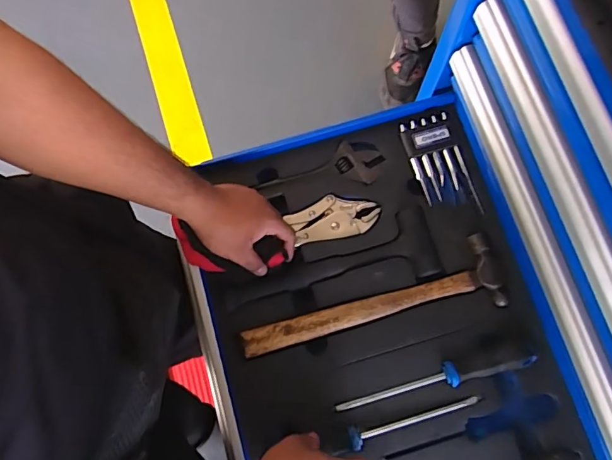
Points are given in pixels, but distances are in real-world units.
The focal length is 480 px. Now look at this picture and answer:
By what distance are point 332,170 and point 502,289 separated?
26.4cm

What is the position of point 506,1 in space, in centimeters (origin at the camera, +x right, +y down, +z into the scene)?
(19.7, -22.4, 46.9)

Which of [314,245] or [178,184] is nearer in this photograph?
[178,184]

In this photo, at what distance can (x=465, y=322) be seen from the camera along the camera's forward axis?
1.926 feet

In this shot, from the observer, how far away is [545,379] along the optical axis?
0.579m

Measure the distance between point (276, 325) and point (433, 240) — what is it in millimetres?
230

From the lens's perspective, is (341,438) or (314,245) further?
(314,245)

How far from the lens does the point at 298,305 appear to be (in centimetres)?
59.8

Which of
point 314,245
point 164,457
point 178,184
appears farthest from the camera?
point 314,245

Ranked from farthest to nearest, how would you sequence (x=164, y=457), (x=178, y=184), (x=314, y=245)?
(x=314, y=245) → (x=164, y=457) → (x=178, y=184)

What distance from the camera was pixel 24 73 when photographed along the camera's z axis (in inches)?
13.21

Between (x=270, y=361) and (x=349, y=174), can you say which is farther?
(x=349, y=174)

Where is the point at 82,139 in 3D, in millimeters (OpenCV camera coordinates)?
(-179, -72, 382)

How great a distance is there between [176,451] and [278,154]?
1.267ft

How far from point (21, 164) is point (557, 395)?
61.8cm

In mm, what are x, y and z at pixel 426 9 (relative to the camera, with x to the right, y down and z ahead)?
(301, -552, 1196)

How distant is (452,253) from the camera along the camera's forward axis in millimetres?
612

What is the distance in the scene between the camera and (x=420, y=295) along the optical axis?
0.595 metres

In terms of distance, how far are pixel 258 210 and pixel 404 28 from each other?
37.85 inches

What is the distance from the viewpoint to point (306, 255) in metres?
0.616

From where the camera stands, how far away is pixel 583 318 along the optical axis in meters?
0.516

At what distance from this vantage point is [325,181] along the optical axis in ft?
2.094

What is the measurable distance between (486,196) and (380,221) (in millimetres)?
148
